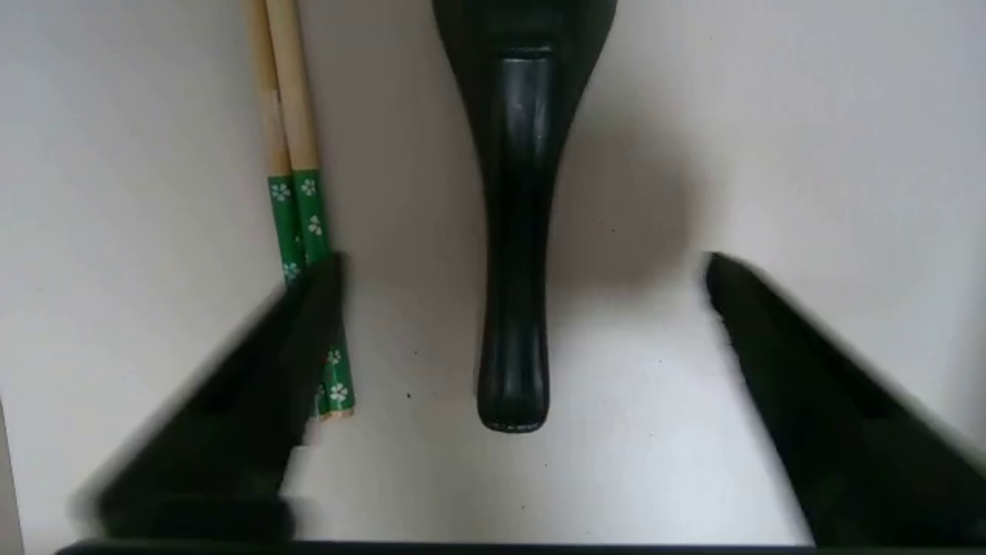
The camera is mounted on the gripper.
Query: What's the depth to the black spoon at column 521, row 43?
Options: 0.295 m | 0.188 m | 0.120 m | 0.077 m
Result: 0.120 m
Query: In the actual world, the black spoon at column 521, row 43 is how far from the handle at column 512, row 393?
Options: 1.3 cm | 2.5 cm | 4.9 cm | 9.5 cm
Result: 9.5 cm
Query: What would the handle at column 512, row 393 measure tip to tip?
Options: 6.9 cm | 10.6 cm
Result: 10.6 cm
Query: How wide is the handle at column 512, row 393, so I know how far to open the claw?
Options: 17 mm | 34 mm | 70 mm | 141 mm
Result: 17 mm
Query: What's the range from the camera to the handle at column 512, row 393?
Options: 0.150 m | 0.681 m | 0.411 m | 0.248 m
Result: 0.150 m
